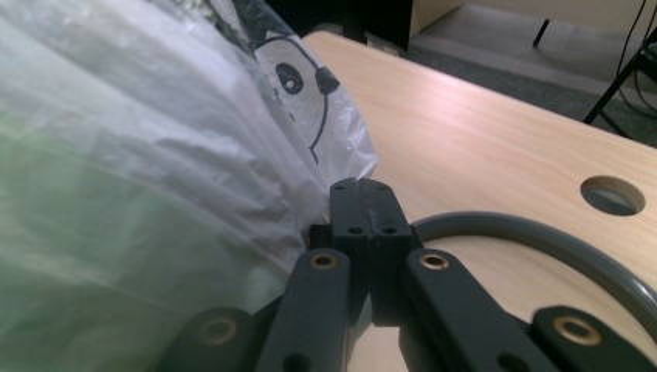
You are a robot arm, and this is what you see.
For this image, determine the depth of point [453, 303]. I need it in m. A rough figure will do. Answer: about 0.06 metres
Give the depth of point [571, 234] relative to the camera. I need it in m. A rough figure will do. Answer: about 0.30 metres
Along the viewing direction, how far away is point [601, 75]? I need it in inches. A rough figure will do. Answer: about 56 inches
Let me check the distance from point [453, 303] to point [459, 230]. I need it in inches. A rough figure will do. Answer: about 11 inches
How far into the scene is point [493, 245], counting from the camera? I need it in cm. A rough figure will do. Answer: about 31 centimetres
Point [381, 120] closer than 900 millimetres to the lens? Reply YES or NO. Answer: YES
